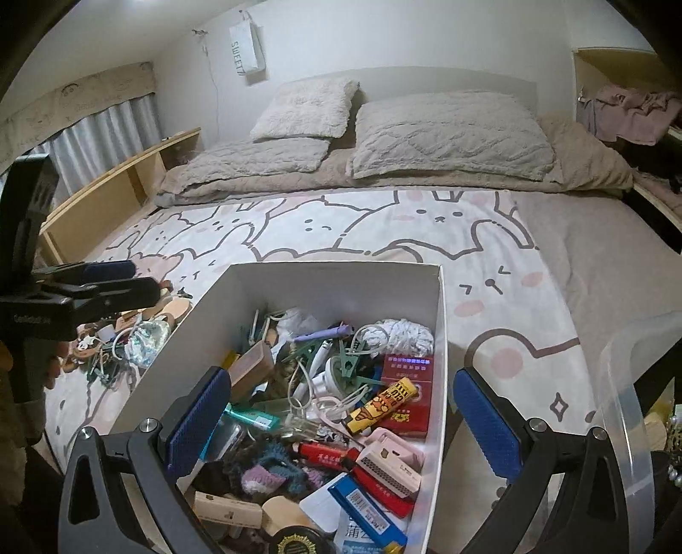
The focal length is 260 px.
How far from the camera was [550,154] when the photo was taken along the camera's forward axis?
21.30 inches

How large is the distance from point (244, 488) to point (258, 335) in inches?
8.07

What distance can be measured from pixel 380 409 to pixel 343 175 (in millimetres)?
730

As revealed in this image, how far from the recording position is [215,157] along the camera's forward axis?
0.877 metres

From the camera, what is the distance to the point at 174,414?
6.9cm

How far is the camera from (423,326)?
300 millimetres

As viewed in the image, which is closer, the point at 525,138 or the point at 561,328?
the point at 561,328

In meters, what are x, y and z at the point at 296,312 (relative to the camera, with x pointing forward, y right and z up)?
(0.337, -0.061, -0.024)

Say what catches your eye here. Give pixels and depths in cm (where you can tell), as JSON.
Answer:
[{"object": "wooden shelf", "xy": [106, 200]}, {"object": "yellow tube", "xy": [383, 402], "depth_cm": 23.5}, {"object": "red pack", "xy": [417, 411], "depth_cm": 23.2}, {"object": "box", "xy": [332, 266], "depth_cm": 29.1}, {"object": "clear plastic bin", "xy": [626, 383]}]

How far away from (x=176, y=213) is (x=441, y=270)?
1069 mm

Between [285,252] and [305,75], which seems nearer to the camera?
[285,252]

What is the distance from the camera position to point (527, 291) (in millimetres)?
342

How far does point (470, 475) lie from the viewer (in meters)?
0.189

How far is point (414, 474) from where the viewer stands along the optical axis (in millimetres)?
177

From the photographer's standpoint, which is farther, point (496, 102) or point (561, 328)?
point (496, 102)

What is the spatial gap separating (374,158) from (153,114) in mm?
1505

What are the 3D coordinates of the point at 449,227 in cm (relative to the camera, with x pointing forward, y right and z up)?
(51.2, 22.3, 13.8)

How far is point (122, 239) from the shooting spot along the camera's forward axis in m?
0.806
